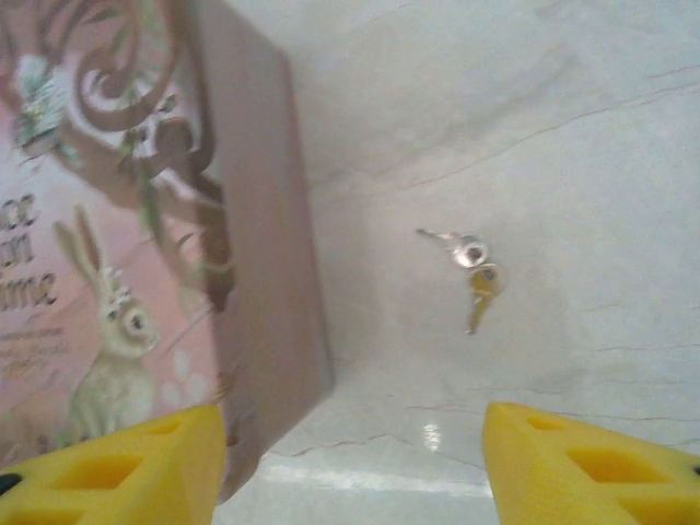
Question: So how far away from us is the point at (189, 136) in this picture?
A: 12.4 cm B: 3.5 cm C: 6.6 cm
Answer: A

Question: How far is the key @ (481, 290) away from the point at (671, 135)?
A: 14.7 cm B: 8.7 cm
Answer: B

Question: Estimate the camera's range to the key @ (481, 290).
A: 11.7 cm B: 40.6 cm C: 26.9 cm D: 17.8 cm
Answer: D

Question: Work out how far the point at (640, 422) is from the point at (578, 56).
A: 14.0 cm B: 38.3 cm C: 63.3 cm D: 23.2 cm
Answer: A

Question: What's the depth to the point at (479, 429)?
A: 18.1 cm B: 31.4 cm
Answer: A

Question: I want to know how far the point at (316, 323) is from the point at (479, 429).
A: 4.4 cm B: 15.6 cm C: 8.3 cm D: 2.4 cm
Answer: C

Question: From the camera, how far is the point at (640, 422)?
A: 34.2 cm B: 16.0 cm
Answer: B

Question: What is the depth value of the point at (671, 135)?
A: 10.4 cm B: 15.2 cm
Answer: B

